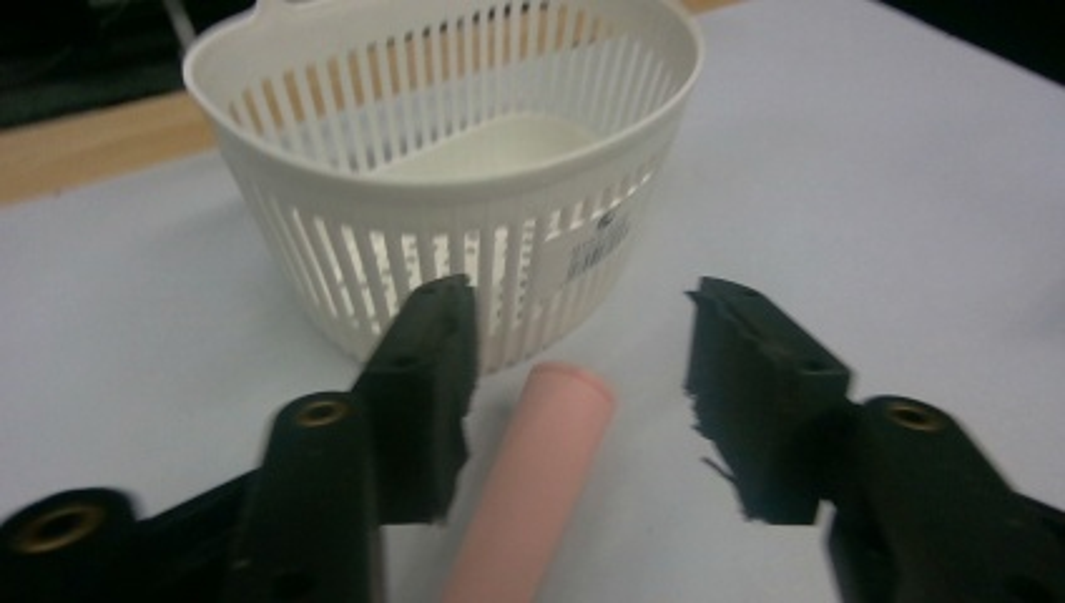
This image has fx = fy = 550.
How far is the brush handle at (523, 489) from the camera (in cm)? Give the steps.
Actual size ~ 2.4 cm
Edge pixels: (491, 476), (571, 508)
Size in pixels = sqrt((571 - 491)**2 + (508 - 476)**2) = 86 px
Distance from the camera = focal length * actual size / size in pixels = 550 * 2.4 / 86 = 15.3 cm
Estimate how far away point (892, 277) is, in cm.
26.0
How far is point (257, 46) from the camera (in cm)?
16.9
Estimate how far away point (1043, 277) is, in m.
0.27
